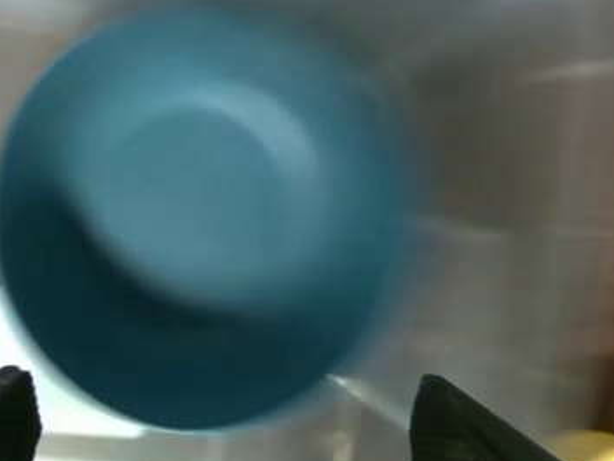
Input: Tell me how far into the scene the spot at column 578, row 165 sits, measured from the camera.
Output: Approx. 37.4cm.
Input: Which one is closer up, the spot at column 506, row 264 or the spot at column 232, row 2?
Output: The spot at column 232, row 2.
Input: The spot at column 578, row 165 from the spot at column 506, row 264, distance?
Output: Approx. 7.6cm.
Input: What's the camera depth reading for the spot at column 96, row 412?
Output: Approx. 29.8cm.
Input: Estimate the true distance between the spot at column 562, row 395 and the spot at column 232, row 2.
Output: Approx. 31.1cm.
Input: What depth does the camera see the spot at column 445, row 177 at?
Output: Approx. 35.0cm.
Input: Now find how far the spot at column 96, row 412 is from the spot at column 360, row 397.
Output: Approx. 15.2cm.
